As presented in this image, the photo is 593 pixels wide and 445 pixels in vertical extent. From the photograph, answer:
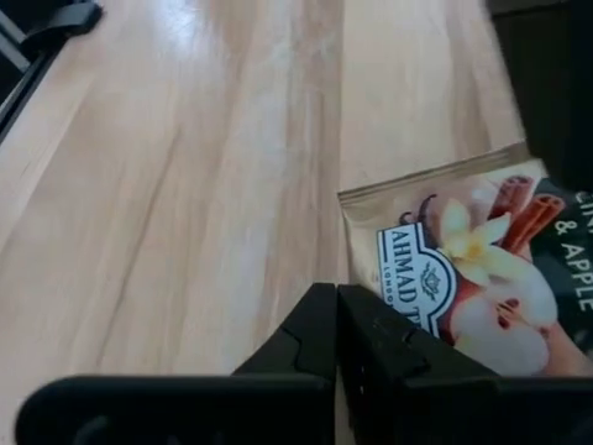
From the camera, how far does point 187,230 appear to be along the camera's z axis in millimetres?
172

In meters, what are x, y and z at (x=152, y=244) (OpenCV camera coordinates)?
(-0.062, 0.009, 0.176)

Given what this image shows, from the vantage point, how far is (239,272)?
6.01 inches

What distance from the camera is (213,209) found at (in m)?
0.172

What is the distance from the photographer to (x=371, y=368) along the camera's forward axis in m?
0.073

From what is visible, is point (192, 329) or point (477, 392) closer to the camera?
point (477, 392)

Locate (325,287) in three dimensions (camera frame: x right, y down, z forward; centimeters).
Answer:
(0.7, 1.6, 10.1)

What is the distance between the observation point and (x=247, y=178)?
174 mm

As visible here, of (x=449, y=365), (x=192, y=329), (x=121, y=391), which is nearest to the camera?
(x=121, y=391)

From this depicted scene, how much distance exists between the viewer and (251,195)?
0.553ft

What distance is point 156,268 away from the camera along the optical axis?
6.64 inches

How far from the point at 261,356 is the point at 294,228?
3.50 inches

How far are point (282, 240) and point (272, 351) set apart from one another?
3.37 inches

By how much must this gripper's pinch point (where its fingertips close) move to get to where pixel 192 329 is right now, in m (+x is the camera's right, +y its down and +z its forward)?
(-0.049, 0.020, 0.039)

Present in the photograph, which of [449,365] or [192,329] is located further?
[192,329]

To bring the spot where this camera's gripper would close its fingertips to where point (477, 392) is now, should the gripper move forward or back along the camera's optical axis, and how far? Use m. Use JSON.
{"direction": "back", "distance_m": 0.069}

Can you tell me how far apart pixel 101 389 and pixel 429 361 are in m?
0.048

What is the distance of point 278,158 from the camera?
0.172 meters

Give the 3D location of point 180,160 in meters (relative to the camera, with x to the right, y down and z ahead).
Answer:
(-0.056, -0.030, 0.196)

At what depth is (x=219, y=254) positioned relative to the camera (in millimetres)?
160

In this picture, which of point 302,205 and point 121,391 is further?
point 302,205

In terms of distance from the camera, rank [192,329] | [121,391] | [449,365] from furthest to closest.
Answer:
[192,329], [449,365], [121,391]

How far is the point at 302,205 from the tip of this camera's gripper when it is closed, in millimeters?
54

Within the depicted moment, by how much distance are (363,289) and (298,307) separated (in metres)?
0.020

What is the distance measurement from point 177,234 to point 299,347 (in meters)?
0.118
